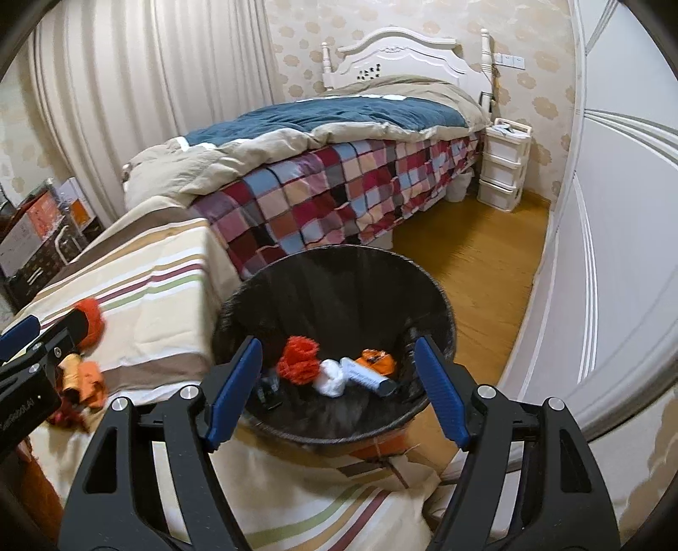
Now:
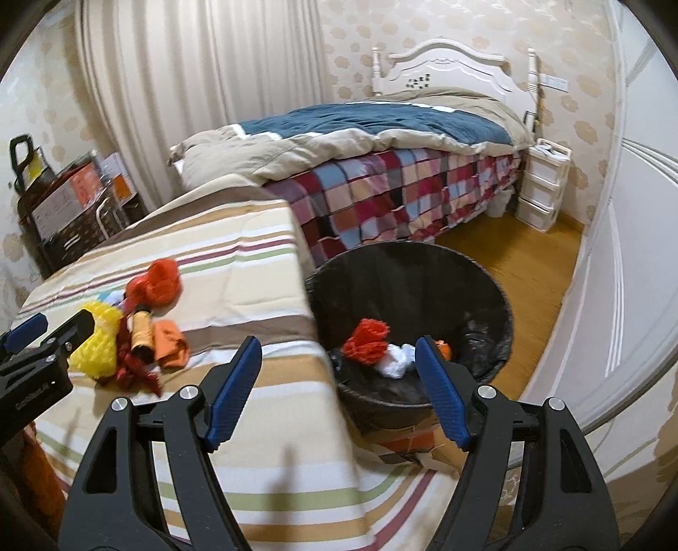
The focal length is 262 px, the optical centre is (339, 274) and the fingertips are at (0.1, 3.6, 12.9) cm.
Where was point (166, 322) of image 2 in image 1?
[89, 363]
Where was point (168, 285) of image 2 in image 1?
[90, 325]
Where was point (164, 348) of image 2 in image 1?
[85, 390]
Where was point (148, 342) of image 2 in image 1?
[75, 385]
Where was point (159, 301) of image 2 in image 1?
[85, 343]
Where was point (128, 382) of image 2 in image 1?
[66, 423]
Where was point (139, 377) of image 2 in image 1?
[72, 418]
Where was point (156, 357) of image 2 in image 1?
[81, 399]
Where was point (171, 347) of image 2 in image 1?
[90, 390]
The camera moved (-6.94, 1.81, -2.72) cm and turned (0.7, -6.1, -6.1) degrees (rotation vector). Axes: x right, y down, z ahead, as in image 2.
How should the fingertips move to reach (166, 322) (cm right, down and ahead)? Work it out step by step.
Same point in image 1: (89, 363)
Lens distortion: too large to triangulate
Depth ≈ 19.5 cm
Right of the camera ≈ -15.5 cm
Down from the camera ≈ 4.3 cm
Offset = (right, down, depth) - fingertips = (-15.5, 4.3, 19.5) - (0.1, 3.6, 12.9) = (-15.6, 0.7, 6.6) cm
Between the fingers? no
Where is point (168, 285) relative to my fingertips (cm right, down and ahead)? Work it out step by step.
Same point in image 1: (90, 325)
Lens distortion: too large to triangulate
Depth ≈ 22.9 cm
Right of the camera ≈ -17.7 cm
Down from the camera ≈ 1.1 cm
Offset = (right, down, depth) - fingertips = (-17.7, 1.1, 22.9) - (0.1, 3.6, 12.9) = (-17.8, -2.5, 10.0) cm
Between the fingers? no
